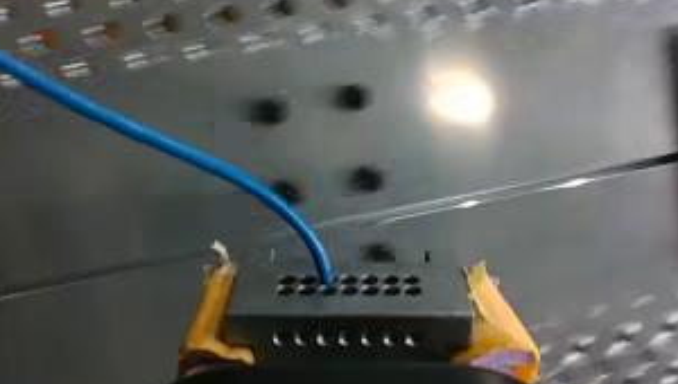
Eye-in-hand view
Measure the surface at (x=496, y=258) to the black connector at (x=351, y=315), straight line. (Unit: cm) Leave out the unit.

16.2

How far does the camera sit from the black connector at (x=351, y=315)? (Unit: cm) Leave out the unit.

11.1

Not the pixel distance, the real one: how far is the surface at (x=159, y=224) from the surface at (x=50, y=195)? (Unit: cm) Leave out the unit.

3.6

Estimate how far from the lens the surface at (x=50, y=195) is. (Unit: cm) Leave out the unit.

22.8

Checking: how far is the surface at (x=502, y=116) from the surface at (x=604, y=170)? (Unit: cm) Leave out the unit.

4.8

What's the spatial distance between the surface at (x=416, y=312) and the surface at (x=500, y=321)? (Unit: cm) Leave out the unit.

1.6

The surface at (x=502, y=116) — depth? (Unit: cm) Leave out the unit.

25.4

